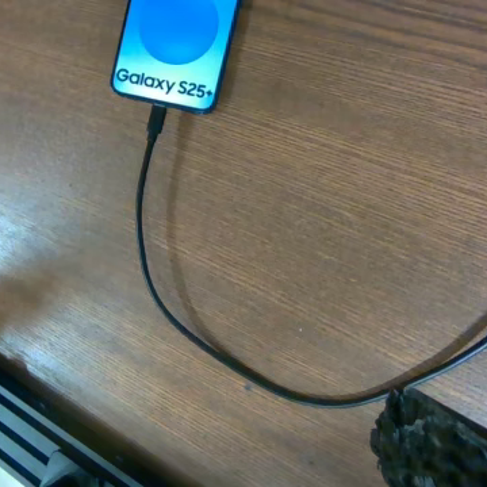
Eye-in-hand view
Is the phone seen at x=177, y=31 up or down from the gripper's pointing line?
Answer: Up.
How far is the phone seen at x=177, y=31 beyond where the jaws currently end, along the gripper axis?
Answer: ~26.0 cm.
